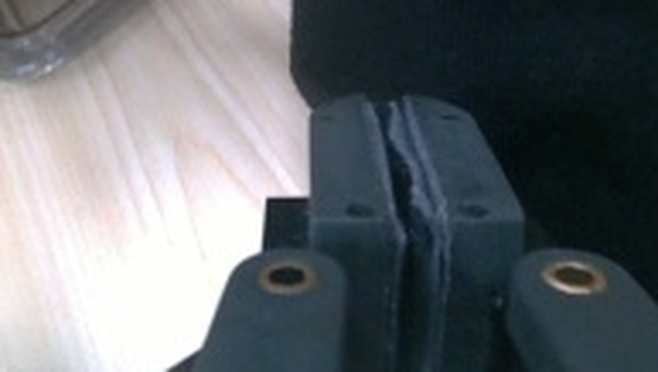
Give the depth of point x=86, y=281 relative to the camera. 170 mm
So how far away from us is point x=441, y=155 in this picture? 87 mm
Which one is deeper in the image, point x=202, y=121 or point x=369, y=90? Point x=202, y=121
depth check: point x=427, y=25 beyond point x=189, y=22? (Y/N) N
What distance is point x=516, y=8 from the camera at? 110 mm
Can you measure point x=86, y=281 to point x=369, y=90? 92 mm
